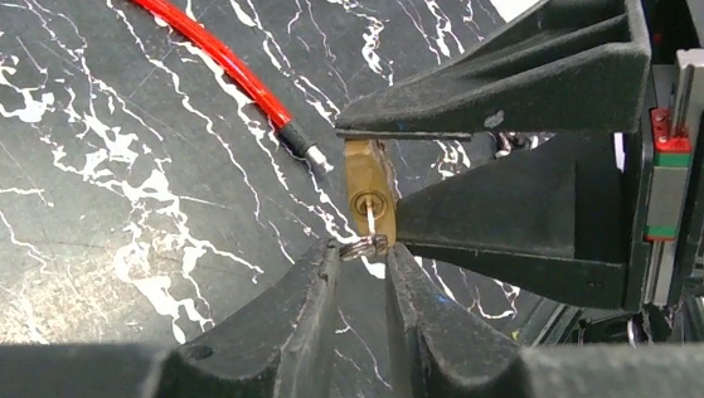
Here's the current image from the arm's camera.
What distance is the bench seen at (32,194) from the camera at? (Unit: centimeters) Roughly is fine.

31cm

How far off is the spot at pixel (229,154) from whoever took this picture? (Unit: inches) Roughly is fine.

15in

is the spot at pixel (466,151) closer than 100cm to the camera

yes

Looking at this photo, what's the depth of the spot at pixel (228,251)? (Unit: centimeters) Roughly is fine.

36cm

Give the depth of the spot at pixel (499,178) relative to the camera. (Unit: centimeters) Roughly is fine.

19cm

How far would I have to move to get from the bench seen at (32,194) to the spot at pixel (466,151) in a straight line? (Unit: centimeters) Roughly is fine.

37cm

